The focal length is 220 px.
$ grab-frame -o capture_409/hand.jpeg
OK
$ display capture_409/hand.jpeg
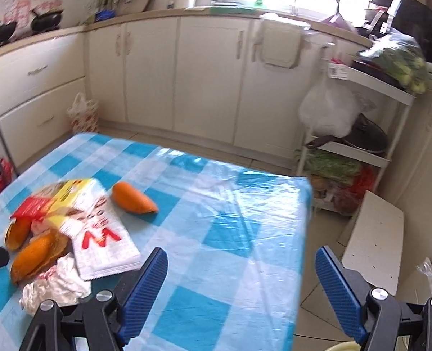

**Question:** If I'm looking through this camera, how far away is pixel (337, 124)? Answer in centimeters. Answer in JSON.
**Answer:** {"result_cm": 65.7}

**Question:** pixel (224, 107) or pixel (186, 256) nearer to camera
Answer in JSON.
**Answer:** {"result": "pixel (186, 256)"}

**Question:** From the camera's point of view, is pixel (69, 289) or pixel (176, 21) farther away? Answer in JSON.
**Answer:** {"result": "pixel (176, 21)"}

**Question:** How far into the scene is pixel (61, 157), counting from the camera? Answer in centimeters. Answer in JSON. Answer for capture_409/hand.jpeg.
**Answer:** {"result_cm": 36.6}

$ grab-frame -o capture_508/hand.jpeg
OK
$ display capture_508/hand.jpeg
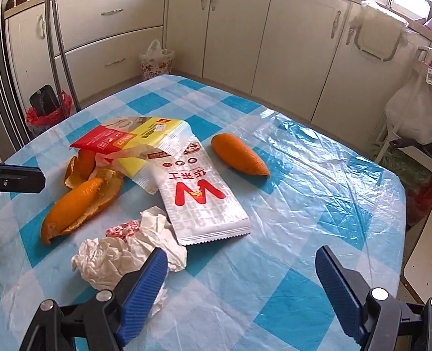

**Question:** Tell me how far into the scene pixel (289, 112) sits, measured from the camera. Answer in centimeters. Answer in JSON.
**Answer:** {"result_cm": 109.1}

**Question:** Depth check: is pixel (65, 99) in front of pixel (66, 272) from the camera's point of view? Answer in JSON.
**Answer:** {"result": false}

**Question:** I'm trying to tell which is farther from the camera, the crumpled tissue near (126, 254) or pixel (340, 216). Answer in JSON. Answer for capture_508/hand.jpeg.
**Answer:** {"result": "pixel (340, 216)"}

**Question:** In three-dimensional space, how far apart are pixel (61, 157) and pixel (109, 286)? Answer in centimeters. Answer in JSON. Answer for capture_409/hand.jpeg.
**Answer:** {"result_cm": 31.0}

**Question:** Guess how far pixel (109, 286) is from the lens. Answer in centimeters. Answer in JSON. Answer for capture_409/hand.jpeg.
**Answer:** {"result_cm": 18.4}

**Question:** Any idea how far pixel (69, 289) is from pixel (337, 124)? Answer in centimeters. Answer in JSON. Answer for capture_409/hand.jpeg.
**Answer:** {"result_cm": 79.3}

